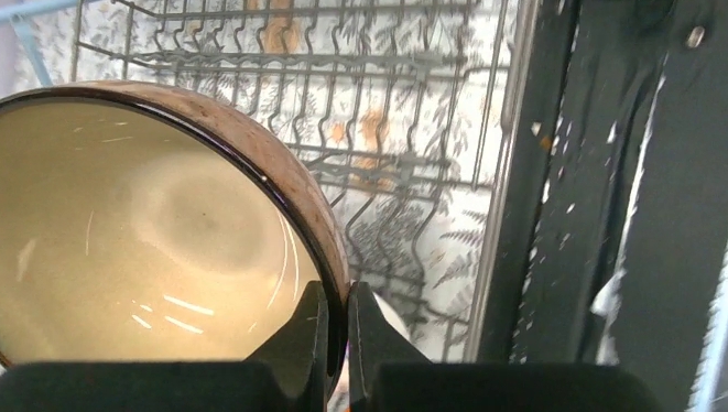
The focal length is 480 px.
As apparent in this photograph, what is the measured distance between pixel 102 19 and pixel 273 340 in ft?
2.116

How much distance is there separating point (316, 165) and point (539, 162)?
0.645 feet

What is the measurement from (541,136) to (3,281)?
13.46 inches

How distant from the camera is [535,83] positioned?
0.369 m

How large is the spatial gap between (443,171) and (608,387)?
0.369 meters

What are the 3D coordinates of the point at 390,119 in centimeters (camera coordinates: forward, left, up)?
(41.9, -2.3, 7.5)

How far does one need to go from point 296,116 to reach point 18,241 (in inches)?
12.68

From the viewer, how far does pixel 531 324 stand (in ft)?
1.192

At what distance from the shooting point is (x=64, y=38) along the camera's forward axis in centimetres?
62.7

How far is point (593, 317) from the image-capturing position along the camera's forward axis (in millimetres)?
345

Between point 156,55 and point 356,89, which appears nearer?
point 356,89

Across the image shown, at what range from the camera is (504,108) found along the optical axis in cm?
37.8

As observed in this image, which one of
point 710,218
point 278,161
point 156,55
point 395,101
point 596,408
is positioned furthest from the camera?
point 156,55

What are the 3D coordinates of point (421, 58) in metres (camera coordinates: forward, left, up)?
(0.407, -0.048, 0.124)

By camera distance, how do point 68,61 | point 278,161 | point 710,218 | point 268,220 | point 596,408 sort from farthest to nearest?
1. point 68,61
2. point 710,218
3. point 268,220
4. point 278,161
5. point 596,408

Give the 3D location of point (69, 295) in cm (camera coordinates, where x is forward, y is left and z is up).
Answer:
(17.6, 11.3, -3.4)

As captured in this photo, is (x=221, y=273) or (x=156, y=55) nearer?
(x=221, y=273)

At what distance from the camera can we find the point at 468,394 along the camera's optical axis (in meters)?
0.033

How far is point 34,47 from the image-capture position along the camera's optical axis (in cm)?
64.0

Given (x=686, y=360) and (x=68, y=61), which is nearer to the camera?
(x=686, y=360)

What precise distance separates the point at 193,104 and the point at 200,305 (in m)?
0.103

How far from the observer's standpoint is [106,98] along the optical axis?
0.112 metres

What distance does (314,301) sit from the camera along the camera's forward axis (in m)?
0.119
